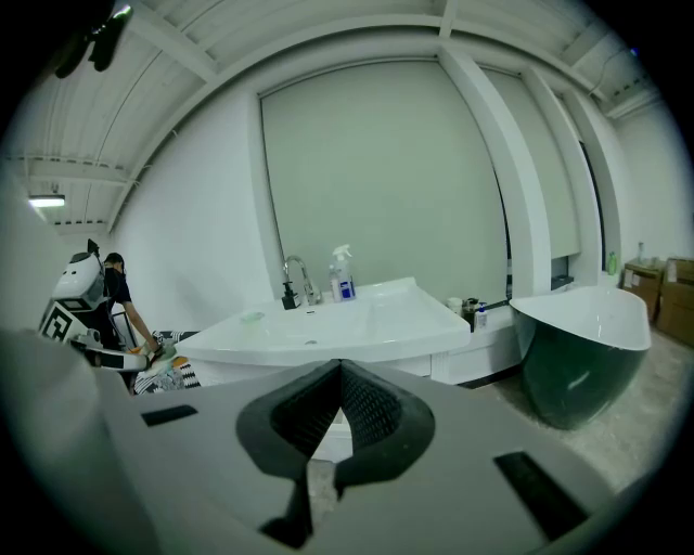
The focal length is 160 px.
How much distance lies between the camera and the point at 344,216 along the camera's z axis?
0.947m

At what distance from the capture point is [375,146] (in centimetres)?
84.3

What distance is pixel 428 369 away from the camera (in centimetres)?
35.1

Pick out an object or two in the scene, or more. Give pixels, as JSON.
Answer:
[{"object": "vanity", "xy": [347, 326]}]

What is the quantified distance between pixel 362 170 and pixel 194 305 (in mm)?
1631

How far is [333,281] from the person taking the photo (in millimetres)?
737

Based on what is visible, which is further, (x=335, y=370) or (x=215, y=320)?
(x=215, y=320)

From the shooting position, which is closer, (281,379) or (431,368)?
(281,379)

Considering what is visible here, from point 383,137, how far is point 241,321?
135.8cm

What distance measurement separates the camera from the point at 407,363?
0.355 metres

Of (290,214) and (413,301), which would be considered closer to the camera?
(413,301)

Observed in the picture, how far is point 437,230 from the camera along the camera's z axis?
894 mm

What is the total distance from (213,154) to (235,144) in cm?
23.6

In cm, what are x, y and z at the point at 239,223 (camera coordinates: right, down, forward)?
(-65.2, -33.7, 86.6)

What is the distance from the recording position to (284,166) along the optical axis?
3.072 feet

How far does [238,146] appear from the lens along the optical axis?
0.789 m

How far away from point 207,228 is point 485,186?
1.896 meters

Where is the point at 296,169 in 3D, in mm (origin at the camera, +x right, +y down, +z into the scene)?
(-324, -718, 930)
